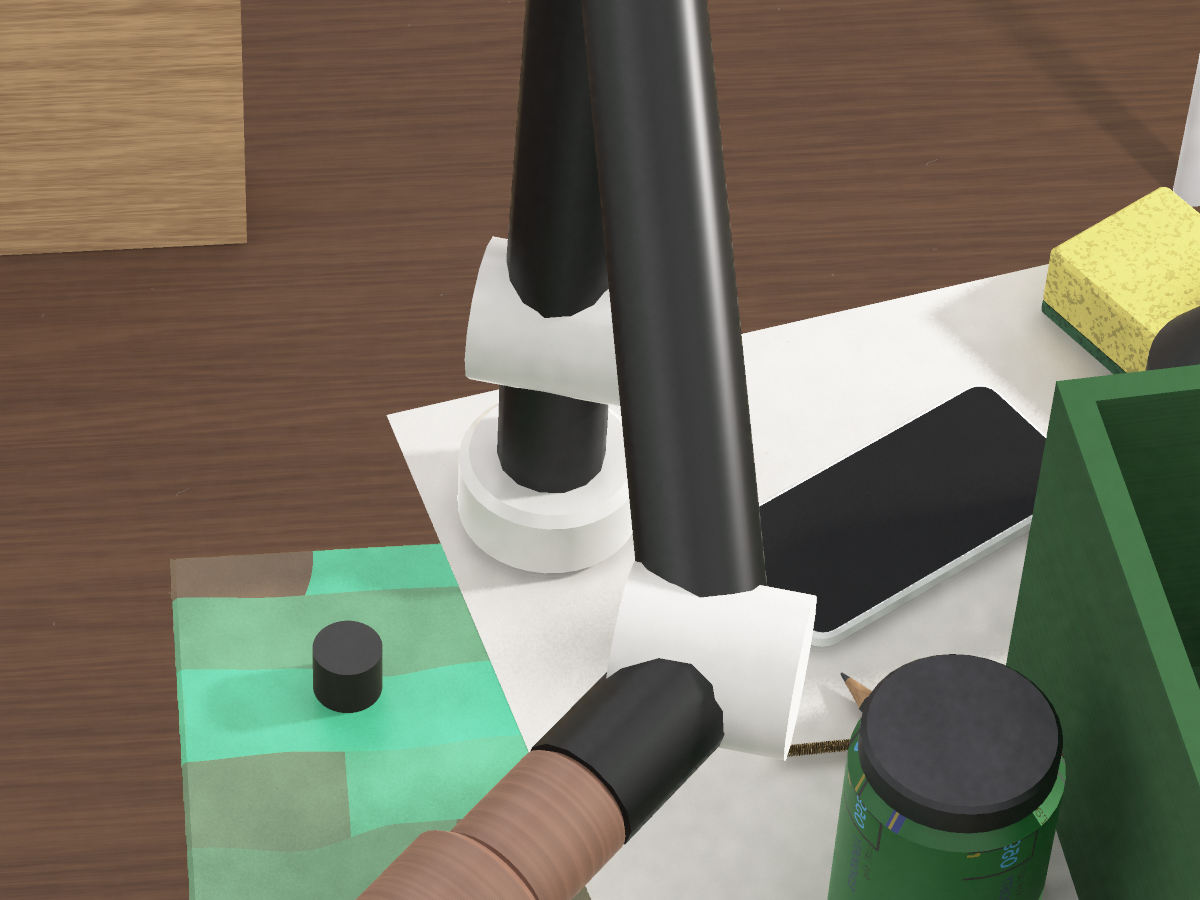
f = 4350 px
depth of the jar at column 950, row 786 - 1.5 m
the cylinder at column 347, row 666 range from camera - 1.7 m
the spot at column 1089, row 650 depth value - 1.6 m
